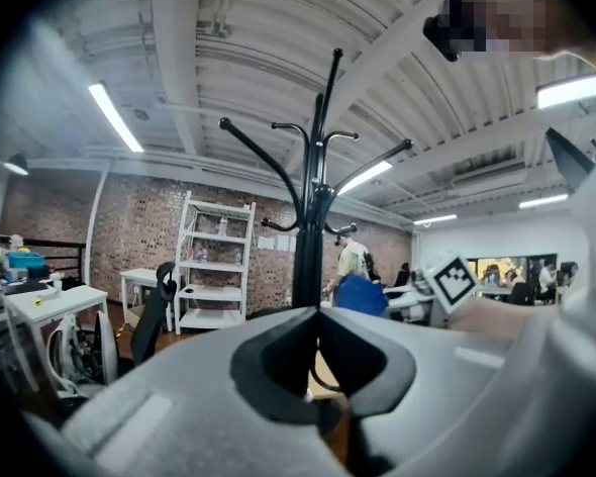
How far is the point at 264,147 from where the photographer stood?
2176 mm

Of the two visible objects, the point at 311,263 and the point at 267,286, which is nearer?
the point at 311,263

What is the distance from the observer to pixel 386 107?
45.36 inches

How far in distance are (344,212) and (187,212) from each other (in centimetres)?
314.3

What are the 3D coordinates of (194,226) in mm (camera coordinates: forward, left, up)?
(2241, 1678, 179)

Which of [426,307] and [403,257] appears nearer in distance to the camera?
[426,307]

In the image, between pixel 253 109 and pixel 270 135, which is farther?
pixel 270 135

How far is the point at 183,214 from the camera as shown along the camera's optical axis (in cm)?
173.9

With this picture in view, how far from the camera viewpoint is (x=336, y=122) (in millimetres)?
1540

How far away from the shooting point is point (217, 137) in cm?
197.3

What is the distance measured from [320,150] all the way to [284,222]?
2597mm

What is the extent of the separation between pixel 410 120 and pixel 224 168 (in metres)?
2.65

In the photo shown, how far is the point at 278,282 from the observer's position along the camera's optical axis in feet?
8.93

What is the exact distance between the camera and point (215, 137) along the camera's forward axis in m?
1.97

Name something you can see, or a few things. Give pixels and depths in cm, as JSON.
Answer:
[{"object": "pole", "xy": [308, 241], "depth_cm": 26.6}]

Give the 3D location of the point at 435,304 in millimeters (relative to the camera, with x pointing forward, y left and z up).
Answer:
(146, -178, -89)

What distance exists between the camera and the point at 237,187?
2569mm

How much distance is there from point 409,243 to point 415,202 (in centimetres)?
206.3
